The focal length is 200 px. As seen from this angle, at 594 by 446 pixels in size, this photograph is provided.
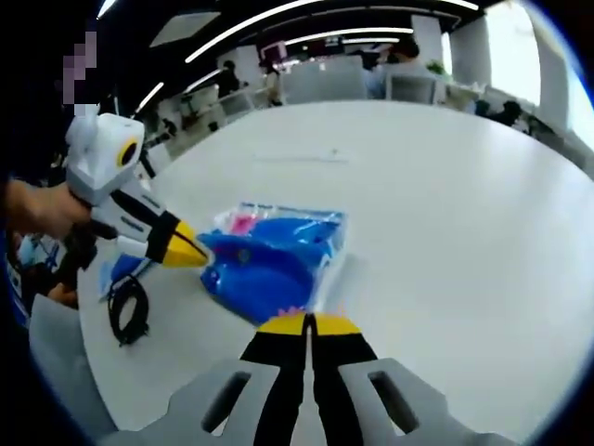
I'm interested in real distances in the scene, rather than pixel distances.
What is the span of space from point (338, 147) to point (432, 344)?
0.361m

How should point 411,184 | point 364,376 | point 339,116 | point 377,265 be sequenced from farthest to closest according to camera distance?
point 339,116
point 411,184
point 377,265
point 364,376

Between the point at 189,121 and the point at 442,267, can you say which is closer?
the point at 442,267

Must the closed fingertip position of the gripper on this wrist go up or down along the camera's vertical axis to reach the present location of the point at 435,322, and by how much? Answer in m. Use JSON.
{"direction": "down", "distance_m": 0.024}

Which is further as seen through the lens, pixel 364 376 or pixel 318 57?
pixel 318 57

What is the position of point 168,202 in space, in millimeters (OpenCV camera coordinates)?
(-324, -57, 380)

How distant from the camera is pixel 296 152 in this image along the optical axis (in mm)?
385

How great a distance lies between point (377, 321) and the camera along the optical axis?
0.137 m

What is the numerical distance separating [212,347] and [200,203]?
0.263 m

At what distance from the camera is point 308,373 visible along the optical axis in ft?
0.387

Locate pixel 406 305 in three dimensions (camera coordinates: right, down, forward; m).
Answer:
(0.084, 0.066, 0.139)

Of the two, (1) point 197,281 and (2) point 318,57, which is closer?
(1) point 197,281

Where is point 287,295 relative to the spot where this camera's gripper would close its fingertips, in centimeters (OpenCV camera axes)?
(-2.5, -0.3, 1.5)

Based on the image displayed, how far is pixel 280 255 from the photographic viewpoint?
0.495 ft

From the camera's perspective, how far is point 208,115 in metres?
3.710

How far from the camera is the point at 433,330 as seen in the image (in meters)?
0.117

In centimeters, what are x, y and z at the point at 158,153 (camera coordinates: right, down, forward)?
(-145.2, -71.1, 143.4)

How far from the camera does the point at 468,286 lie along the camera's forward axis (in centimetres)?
13.0

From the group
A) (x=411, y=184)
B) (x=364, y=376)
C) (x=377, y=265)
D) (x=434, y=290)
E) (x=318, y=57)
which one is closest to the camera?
(x=364, y=376)

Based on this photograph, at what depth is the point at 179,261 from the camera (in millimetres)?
155

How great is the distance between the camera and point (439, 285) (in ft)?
0.466

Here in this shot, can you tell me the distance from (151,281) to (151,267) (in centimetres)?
3.1

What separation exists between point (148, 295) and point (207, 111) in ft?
16.451

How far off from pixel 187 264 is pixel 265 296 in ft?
0.282

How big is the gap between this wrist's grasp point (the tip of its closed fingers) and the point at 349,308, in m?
0.036

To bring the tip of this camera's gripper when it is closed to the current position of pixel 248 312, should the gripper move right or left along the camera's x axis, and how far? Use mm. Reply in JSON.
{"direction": "left", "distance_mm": 61}

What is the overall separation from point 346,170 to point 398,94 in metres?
1.457
